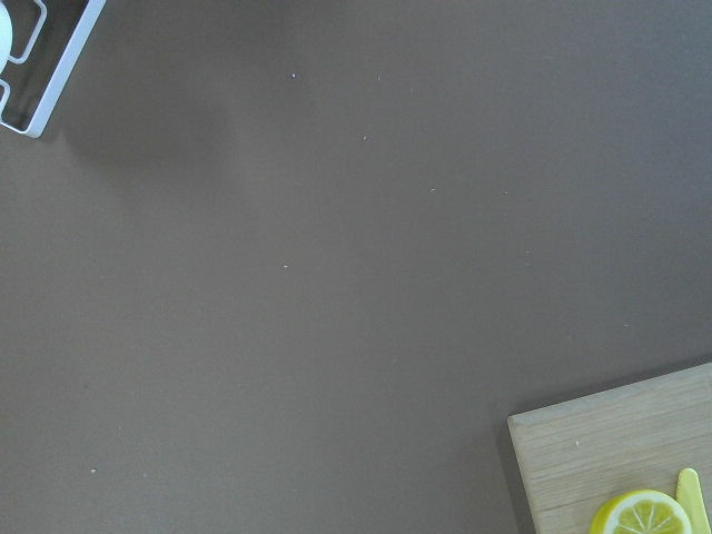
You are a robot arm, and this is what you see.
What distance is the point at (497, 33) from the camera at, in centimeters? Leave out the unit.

35.8

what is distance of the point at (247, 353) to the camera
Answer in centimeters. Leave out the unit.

36.6

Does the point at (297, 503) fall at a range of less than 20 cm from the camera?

No.

